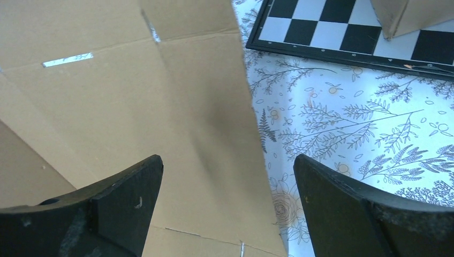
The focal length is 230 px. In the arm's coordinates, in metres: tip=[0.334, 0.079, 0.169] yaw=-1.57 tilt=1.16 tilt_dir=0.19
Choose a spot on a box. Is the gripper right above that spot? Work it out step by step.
Box: at (137, 98)
Spot straight below the gripper: (280, 174)
Offset right in the image ~ -0.074 m
Offset up in the image ~ 0.051 m
Image right, in the arm's axes = (cos(yaw), sin(yaw)) = (cos(-1.57), sin(-1.57)) = (0.001, -1.000)
Image up, in the arm's axes = (-sin(yaw), cos(yaw)) = (1.000, 0.001)
Move = offset right * image right + offset up * image up = -0.074 * (0.001, -1.000) + 0.051 * (1.000, 0.001) = (0.051, 0.074) m
Goal = tip + move = (0.334, 0.079) + (0.051, 0.074) = (0.385, 0.153) m
Length of the move = sqrt(0.051**2 + 0.074**2) = 0.090 m
Lined up (within 0.02 m)? 0.090 >= 0.02, so no
